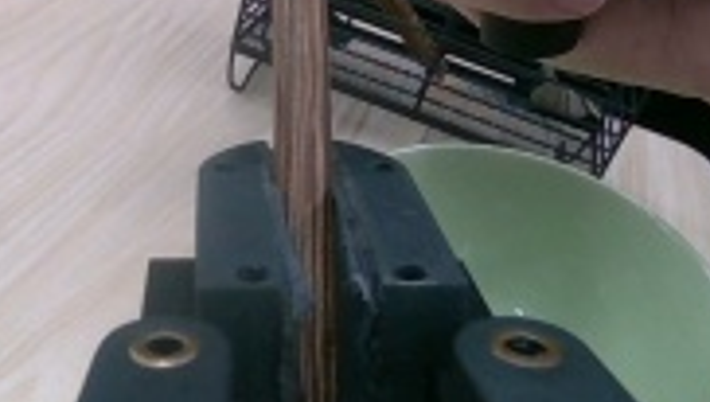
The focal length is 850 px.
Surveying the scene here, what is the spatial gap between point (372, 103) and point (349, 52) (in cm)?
5.2

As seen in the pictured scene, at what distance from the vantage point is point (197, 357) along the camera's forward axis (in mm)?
70

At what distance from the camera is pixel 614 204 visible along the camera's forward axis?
301 millimetres

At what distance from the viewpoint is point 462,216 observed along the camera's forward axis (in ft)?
1.019

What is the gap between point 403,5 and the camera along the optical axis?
47.3 cm

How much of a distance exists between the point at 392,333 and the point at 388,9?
414mm

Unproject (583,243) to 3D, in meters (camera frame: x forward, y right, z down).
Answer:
(0.308, 0.076, 0.014)

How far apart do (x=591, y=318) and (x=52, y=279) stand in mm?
195

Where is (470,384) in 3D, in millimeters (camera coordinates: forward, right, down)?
(71, 9, 15)

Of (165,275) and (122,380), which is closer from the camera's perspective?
(122,380)

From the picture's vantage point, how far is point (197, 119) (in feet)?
1.439

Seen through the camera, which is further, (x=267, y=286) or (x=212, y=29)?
(x=212, y=29)

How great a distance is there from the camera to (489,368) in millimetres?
72

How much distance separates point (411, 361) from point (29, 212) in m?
0.295

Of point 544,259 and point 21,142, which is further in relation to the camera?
point 21,142

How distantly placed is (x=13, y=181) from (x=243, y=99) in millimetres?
156

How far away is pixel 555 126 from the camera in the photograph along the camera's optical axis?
511 millimetres

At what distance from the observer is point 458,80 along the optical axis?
53.2 centimetres

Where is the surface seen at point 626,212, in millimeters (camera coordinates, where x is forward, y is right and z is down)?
(300, 88, 3)

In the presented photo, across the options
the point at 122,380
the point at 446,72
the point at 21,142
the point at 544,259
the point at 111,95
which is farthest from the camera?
the point at 446,72

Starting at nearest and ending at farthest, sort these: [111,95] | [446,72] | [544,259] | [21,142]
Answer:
1. [544,259]
2. [21,142]
3. [111,95]
4. [446,72]

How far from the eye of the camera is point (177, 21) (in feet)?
1.728

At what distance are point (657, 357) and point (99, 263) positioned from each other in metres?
0.201
